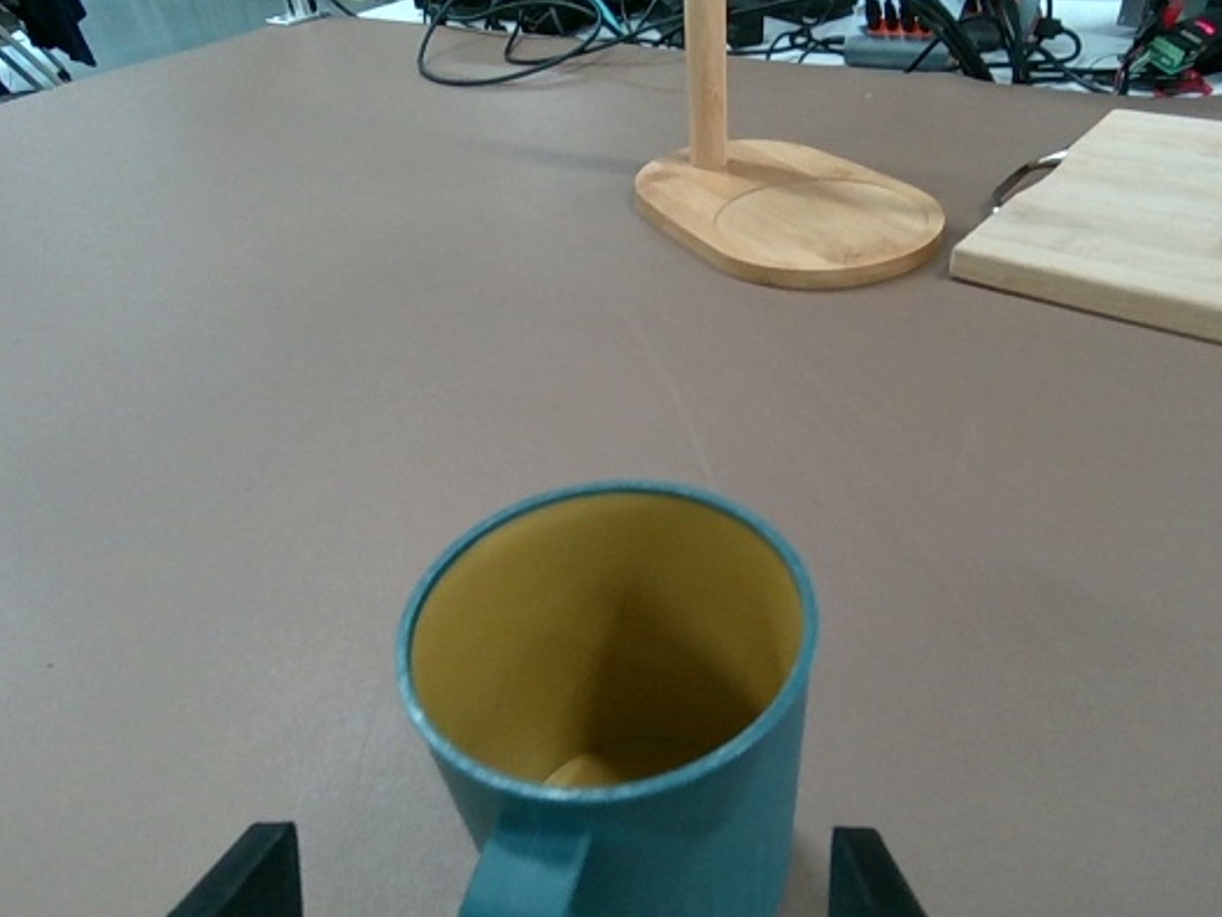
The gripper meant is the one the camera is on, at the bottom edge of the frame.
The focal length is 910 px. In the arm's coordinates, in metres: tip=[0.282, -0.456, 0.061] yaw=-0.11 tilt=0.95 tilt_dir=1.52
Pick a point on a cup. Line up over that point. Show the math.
Cup: pixel (615, 738)
Spot straight below the gripper: (565, 879)
Gap right in the image ≈ 0.003 m
Gap up in the image ≈ 0.079 m
Image right, in the arm's axes = (cos(yaw), sin(yaw)) = (cos(-0.11), sin(-0.11)) = (0.994, -0.110)
Image up, in the arm's axes = (-sin(yaw), cos(yaw)) = (0.110, 0.994)
Move = gap right · image right + gap up · image up = 0.003 · (0.994, -0.110) + 0.079 · (0.110, 0.994) = (0.012, 0.078) m
Goal = tip + move = (0.282, -0.456) + (0.012, 0.078) = (0.294, -0.378) m
Length of the move = √(0.012² + 0.078²) = 0.079 m
Lined up before moving (within 0.02 m)? 0.079 ≥ 0.02, so no
